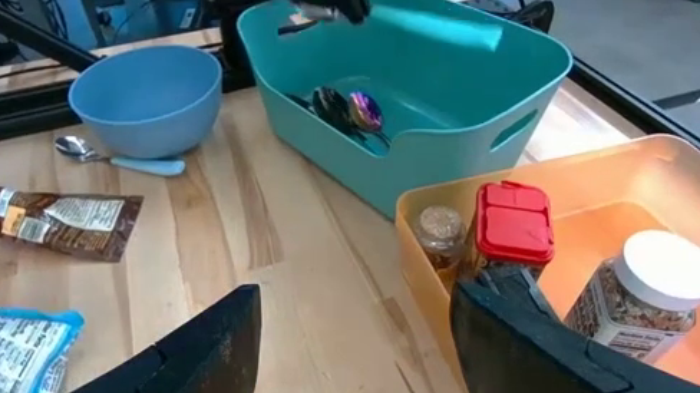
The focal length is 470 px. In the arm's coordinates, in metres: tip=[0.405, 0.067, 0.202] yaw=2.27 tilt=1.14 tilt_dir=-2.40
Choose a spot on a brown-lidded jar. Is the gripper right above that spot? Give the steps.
Brown-lidded jar: at (441, 231)
Going straight down, the gripper lands: below the picture
Offset right in the picture: about 0.058 m
Offset up in the picture: about 0.167 m
Picture right, in the arm's axes = (cos(yaw), sin(yaw)) = (cos(2.27), sin(2.27)) = (-0.644, 0.765)
Picture up, in the arm's axes = (-sin(yaw), cos(yaw)) = (-0.765, -0.644)
Move = offset right * picture right + offset up * picture up = 0.058 * (-0.644, 0.765) + 0.167 * (-0.765, -0.644) = (-0.165, -0.063) m
New position = tip + move = (0.405, 0.067) + (-0.165, -0.063) = (0.240, 0.004) m
Length of the move = sqrt((-0.165)^2 + (-0.063)^2) = 0.177 m
Lined up (within 0.02 m)? 0.177 >= 0.02, so no
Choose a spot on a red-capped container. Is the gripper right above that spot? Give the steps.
Red-capped container: at (515, 221)
Going straight down, the gripper lands: below the picture
Offset right in the picture: about 0.101 m
Offset up in the picture: about 0.151 m
Picture right, in the arm's axes = (cos(yaw), sin(yaw)) = (cos(2.27), sin(2.27)) = (-0.644, 0.765)
Picture up, in the arm's axes = (-sin(yaw), cos(yaw)) = (-0.765, -0.644)
Move = offset right * picture right + offset up * picture up = 0.101 * (-0.644, 0.765) + 0.151 * (-0.765, -0.644) = (-0.181, -0.020) m
New position = tip + move = (0.405, 0.067) + (-0.181, -0.020) = (0.224, 0.047) m
Length of the move = sqrt((-0.181)^2 + (-0.020)^2) = 0.182 m
Lined up (within 0.02 m)? 0.182 >= 0.02, so no
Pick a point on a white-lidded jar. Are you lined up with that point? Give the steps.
White-lidded jar: at (646, 284)
Going straight down, the gripper lands: below the picture
Offset right in the picture: about 0.144 m
Offset up in the picture: about 0.083 m
Picture right, in the arm's axes = (cos(yaw), sin(yaw)) = (cos(2.27), sin(2.27)) = (-0.644, 0.765)
Picture up, in the arm's axes = (-sin(yaw), cos(yaw)) = (-0.765, -0.644)
Move = offset right * picture right + offset up * picture up = 0.144 * (-0.644, 0.765) + 0.083 * (-0.765, -0.644) = (-0.156, 0.057) m
New position = tip + move = (0.405, 0.067) + (-0.156, 0.057) = (0.249, 0.124) m
Length of the move = sqrt((-0.156)^2 + 0.057^2) = 0.166 m
Lined up (within 0.02 m)? 0.166 >= 0.02, so no
